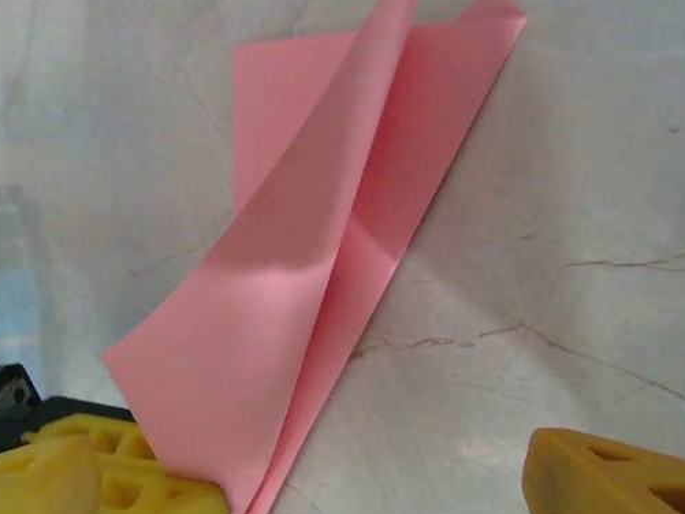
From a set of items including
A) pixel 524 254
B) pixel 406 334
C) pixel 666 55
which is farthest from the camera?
pixel 406 334

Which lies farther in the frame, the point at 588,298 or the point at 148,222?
the point at 148,222

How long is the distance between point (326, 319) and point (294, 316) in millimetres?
13

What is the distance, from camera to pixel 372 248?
0.13 metres

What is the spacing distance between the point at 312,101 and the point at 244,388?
0.08 meters

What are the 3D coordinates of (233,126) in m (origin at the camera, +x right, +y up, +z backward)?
(-0.033, 0.040, -0.161)

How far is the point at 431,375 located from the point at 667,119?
0.225 ft

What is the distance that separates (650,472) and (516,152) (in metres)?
0.06

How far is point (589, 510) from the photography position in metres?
0.08

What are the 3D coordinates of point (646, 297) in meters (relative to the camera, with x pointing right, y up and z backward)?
(0.050, -0.007, -0.092)

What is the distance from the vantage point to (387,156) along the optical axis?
0.12 metres

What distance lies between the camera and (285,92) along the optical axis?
0.470 ft

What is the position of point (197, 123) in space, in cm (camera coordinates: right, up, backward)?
(-4.8, 4.4, -17.4)

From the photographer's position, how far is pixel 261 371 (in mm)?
138

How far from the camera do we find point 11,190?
0.34 m

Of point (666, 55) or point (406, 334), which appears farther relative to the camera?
point (406, 334)

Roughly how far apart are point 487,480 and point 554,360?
33 mm

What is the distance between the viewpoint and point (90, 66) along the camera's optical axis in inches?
8.79

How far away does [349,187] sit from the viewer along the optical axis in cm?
11.2

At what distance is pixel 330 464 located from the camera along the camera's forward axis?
0.505 feet

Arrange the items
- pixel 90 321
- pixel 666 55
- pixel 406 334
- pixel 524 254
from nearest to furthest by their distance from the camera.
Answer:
pixel 666 55 → pixel 524 254 → pixel 406 334 → pixel 90 321

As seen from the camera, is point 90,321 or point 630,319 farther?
point 90,321

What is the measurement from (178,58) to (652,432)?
0.545 ft
